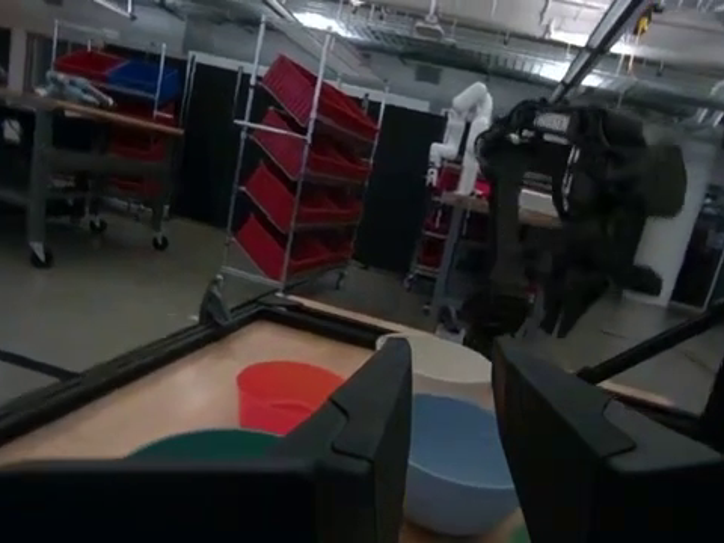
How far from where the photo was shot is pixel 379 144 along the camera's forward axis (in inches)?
146.24

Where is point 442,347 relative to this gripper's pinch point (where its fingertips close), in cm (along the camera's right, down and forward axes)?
(8.9, 8.3, 54.6)

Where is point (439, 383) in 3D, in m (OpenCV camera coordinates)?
(0.085, 0.122, 0.522)

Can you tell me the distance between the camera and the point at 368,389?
0.079m

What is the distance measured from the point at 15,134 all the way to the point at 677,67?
178.49 inches

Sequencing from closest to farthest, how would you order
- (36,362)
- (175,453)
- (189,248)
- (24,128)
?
(175,453) < (36,362) < (24,128) < (189,248)

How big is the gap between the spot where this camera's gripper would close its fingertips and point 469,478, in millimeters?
391

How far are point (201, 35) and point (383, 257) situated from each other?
2541mm

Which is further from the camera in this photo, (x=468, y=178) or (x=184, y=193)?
(x=184, y=193)

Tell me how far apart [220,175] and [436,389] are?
3746mm

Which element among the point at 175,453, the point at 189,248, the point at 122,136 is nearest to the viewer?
the point at 175,453

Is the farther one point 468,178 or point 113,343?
point 468,178

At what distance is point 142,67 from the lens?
12.674ft

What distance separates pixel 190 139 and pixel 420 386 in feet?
12.895

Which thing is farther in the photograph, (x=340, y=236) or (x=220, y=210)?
(x=220, y=210)

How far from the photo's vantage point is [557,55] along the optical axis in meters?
3.938

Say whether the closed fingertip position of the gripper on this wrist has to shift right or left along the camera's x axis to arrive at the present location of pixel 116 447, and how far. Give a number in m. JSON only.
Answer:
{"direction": "left", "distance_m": 0.227}

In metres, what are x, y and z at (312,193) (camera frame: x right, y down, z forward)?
(-0.280, -0.458, 2.935)

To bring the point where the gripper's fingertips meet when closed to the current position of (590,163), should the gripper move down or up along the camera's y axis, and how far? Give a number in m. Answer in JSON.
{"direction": "up", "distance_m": 0.147}

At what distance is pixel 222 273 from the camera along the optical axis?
3.044 meters

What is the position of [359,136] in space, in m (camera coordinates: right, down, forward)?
(-0.006, -0.877, 3.200)

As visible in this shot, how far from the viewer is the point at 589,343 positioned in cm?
327.2

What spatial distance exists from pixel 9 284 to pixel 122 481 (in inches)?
118.82

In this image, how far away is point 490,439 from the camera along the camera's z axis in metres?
0.458

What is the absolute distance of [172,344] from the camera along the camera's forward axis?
2.042 feet

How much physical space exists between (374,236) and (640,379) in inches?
82.40

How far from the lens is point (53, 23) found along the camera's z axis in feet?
13.483
